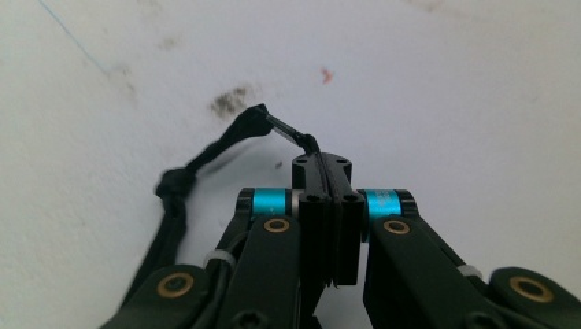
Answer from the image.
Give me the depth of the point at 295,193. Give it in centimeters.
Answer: 8.6 cm
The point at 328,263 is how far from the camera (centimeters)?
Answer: 8.3 cm
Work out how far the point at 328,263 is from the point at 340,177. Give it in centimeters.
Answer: 2.6 cm
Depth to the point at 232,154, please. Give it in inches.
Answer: 6.0 in
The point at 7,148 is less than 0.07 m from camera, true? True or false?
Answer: false
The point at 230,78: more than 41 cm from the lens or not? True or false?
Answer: false
